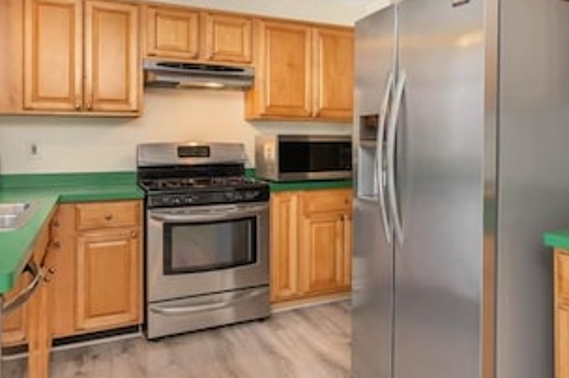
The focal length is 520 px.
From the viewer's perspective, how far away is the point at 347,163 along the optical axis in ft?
13.2

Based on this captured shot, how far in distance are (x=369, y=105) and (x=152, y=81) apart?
1.84 m

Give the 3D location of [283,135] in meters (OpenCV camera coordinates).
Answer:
(0.01, -0.40, 3.77)

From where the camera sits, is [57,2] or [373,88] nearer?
[373,88]

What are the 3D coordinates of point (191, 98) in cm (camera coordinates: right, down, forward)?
(-68, -70, 401)

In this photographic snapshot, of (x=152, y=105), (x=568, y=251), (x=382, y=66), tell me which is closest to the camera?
(x=568, y=251)

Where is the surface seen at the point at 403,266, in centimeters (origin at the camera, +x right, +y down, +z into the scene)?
(51, 32, 217)

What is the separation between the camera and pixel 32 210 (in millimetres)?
2443

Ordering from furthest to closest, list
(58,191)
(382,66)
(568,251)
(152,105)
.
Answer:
1. (152,105)
2. (58,191)
3. (382,66)
4. (568,251)

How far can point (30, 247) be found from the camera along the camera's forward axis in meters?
1.64

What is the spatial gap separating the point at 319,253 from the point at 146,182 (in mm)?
1302

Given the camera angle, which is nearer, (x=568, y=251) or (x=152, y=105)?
(x=568, y=251)

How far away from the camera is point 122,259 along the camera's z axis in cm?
335

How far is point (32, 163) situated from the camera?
12.1 feet

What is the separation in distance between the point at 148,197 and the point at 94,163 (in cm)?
75

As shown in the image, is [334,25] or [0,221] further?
[334,25]

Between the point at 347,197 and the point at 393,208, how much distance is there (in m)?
1.75

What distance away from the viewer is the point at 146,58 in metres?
3.57

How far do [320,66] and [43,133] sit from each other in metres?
2.01

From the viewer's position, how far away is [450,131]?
6.08 ft

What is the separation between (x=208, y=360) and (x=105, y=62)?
78.0 inches

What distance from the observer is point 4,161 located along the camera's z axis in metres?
3.61

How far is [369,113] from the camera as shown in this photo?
2367 millimetres
